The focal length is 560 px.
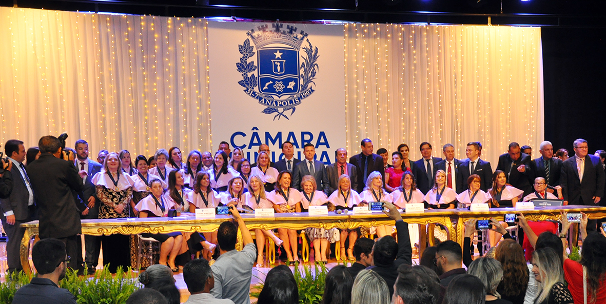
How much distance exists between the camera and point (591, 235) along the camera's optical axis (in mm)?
3391

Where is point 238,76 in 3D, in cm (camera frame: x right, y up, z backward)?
(-108, 127, -944)

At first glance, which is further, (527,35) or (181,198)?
(527,35)

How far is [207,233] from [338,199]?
1.65 metres

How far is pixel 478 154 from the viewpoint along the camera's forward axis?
25.9ft

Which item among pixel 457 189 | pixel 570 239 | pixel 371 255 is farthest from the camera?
pixel 457 189

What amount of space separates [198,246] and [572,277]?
4.16m

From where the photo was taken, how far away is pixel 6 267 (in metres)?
6.07

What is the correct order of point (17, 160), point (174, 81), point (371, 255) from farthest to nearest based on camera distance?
point (174, 81) > point (17, 160) > point (371, 255)

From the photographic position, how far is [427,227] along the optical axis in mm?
6828

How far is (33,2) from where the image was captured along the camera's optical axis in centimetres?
865

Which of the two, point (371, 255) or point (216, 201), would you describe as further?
point (216, 201)

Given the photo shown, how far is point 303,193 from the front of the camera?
687cm

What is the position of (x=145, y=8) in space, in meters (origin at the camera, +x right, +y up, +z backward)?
(-2.59, 2.36, -9.23)

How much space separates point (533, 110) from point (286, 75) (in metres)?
4.72

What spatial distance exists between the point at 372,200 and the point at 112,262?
3119 millimetres

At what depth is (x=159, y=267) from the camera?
2.99m

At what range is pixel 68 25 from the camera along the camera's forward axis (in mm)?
8703

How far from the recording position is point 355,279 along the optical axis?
2.63 metres

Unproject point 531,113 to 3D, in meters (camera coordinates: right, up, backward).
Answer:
(4.29, 0.73, -10.52)

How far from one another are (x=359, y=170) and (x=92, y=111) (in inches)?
169

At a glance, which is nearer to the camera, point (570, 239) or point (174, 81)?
point (570, 239)

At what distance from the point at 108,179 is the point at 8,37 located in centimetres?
374
